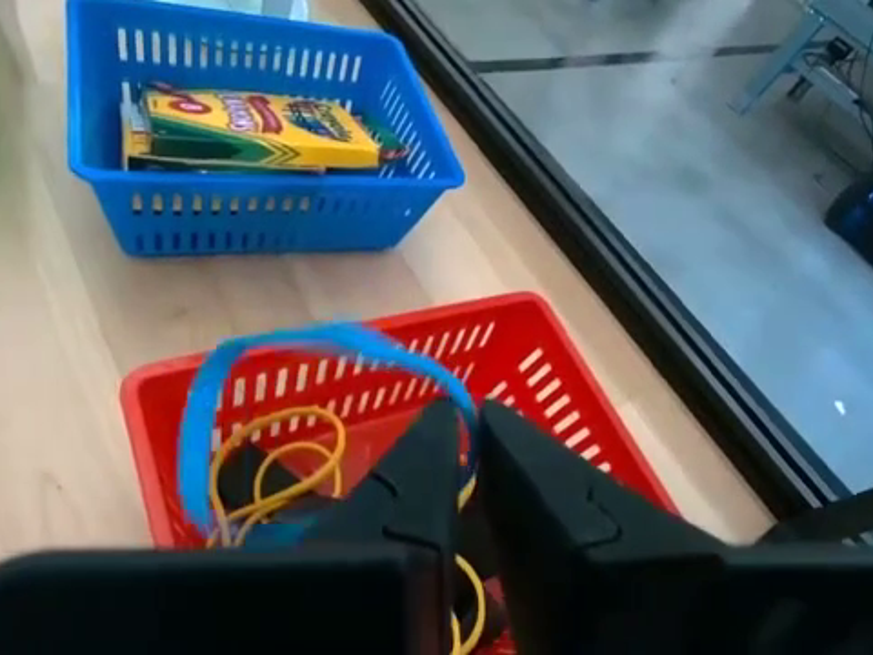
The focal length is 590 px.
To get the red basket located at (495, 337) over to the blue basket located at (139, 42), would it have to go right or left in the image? left
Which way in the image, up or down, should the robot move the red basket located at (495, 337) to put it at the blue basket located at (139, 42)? up
